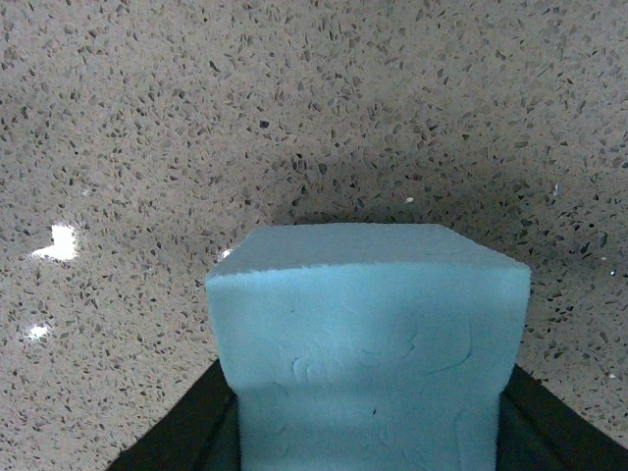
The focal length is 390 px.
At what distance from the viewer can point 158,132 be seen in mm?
131

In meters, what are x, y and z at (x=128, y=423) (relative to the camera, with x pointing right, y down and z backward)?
(-0.075, 0.073, -0.155)

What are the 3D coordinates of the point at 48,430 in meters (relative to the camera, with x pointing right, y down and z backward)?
(-0.111, 0.079, -0.161)

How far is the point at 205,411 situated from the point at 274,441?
0.050 feet

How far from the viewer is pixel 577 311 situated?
123 mm

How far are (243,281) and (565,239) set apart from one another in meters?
0.103

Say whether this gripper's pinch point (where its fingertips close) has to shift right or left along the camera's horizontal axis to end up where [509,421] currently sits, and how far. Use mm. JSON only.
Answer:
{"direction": "right", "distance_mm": 29}

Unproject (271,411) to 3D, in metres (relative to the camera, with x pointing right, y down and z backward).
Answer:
(-0.008, 0.031, -0.071)

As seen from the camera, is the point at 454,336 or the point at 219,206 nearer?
the point at 454,336

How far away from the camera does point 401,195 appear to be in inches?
4.85

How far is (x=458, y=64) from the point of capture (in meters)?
0.115

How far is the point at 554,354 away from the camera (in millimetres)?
127

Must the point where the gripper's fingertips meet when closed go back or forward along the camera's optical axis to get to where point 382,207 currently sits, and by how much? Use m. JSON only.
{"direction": "forward", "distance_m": 0.024}

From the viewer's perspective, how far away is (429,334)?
0.068m

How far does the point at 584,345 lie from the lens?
125 millimetres

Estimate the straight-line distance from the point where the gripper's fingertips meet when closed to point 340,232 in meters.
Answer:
0.025

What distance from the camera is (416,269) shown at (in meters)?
0.068

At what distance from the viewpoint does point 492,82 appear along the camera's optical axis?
0.375ft

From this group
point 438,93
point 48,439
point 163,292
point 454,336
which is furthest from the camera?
point 48,439

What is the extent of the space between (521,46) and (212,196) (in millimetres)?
105

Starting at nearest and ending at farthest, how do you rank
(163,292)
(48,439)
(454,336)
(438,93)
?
(454,336)
(438,93)
(163,292)
(48,439)

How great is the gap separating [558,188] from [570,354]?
0.178 feet

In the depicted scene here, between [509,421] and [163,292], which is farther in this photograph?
[163,292]

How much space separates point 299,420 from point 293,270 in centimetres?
2.8

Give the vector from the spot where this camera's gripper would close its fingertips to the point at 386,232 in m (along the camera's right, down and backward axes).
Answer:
(0.011, -0.025, -0.003)

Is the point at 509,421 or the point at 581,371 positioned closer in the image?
the point at 509,421

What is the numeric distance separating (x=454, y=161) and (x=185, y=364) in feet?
0.389
